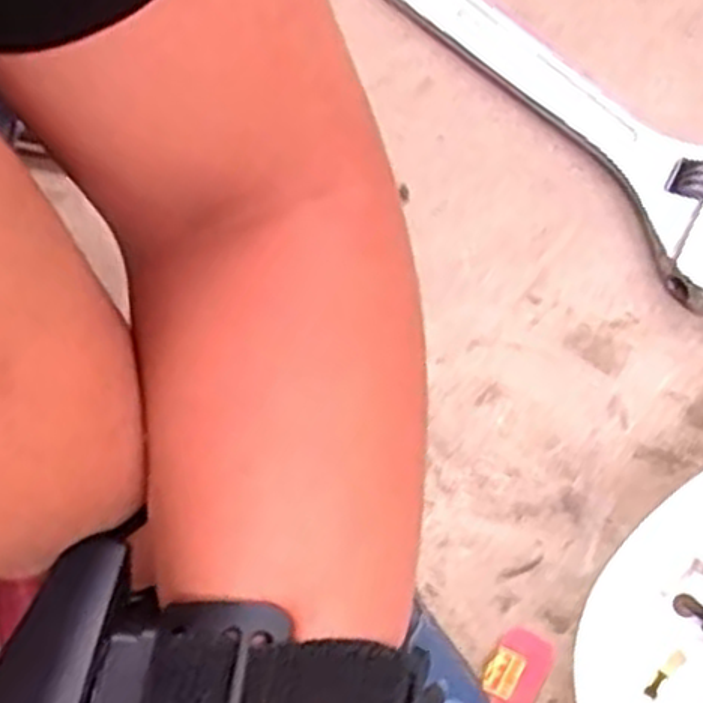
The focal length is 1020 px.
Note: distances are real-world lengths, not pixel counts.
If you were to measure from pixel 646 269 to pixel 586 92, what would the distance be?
0.353 feet

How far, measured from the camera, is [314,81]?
0.854 feet

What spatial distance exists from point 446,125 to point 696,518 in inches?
10.59

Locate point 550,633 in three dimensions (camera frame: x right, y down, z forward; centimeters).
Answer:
(9.3, 13.1, 46.3)

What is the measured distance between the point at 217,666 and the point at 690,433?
0.345 metres

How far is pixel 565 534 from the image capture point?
0.486 m

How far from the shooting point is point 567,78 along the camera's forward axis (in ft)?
1.913

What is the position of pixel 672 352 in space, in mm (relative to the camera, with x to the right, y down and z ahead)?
(168, 0, 528)

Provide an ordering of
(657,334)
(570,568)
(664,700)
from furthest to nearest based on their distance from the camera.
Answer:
(657,334), (570,568), (664,700)

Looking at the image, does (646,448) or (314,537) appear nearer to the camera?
(314,537)

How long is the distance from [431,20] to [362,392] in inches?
17.28

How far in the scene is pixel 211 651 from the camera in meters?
0.231

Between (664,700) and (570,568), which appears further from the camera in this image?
(570,568)

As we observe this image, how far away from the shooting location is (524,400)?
0.522 meters

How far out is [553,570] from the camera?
477mm

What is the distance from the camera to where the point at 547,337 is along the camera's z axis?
1.767 feet

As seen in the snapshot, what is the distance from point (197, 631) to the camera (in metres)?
0.233

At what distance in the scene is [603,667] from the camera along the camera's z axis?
0.407m

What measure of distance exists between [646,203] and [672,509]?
0.651ft

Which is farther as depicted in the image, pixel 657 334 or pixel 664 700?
pixel 657 334

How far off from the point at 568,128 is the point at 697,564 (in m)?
0.262

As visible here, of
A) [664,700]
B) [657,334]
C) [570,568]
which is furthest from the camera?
[657,334]

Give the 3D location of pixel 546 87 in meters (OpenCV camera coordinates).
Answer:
(0.112, -0.149, 0.594)
